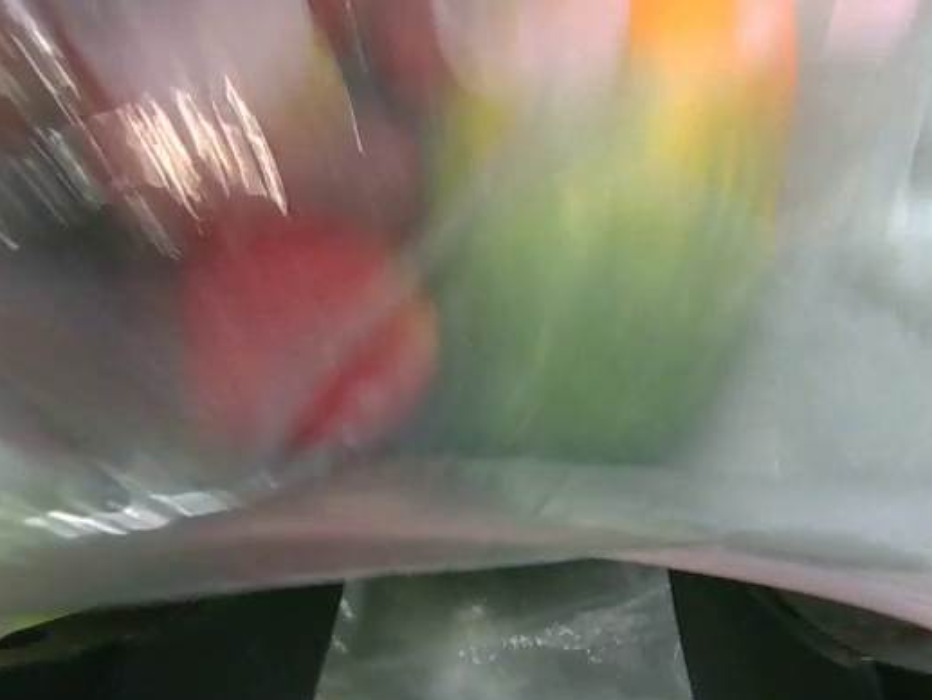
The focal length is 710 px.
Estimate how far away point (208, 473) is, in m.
0.157
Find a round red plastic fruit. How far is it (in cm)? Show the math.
Pixel: (312, 341)
Edge pixels: (186, 335), (435, 335)
Size in pixels = 435 - 186 = 249 px
Physical size ~ 5.7 cm
Depth = focal length * physical size / size in pixels = 710 * 5.7 / 249 = 16.3 cm
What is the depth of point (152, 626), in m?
0.080
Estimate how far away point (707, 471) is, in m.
0.153
